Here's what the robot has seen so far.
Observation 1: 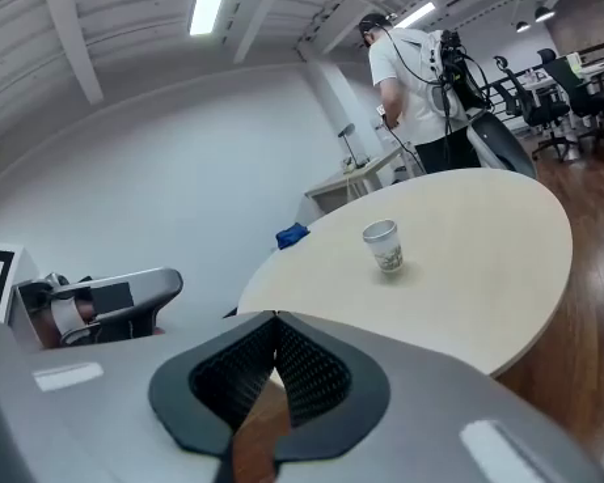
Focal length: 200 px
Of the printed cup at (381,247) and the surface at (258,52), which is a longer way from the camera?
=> the surface at (258,52)
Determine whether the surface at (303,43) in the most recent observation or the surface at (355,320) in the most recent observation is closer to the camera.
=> the surface at (355,320) in the most recent observation
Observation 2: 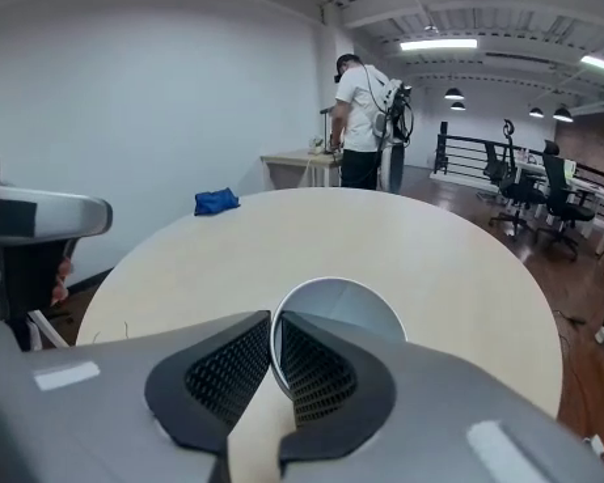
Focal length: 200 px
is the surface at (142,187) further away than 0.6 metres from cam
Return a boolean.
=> true
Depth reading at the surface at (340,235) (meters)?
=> 0.48 metres
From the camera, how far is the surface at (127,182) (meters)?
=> 1.18 metres
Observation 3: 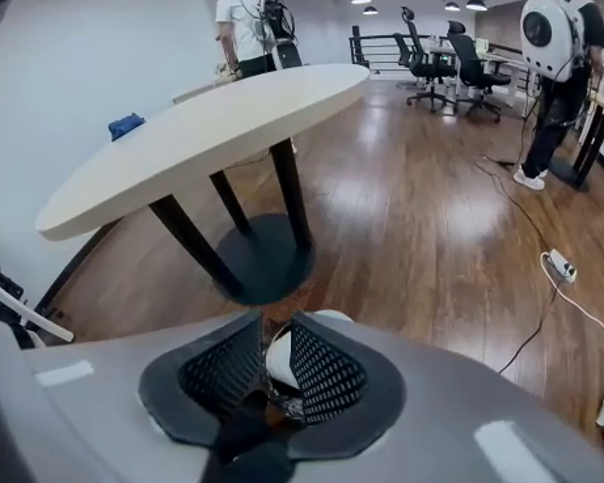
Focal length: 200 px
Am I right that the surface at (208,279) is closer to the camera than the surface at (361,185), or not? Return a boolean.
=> true
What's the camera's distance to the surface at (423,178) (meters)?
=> 1.12 metres
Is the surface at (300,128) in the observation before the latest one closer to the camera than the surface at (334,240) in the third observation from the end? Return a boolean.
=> false
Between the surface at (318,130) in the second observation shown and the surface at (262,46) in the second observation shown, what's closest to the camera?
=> the surface at (262,46) in the second observation shown
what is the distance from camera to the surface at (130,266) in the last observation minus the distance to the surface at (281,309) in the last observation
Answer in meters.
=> 0.27 metres
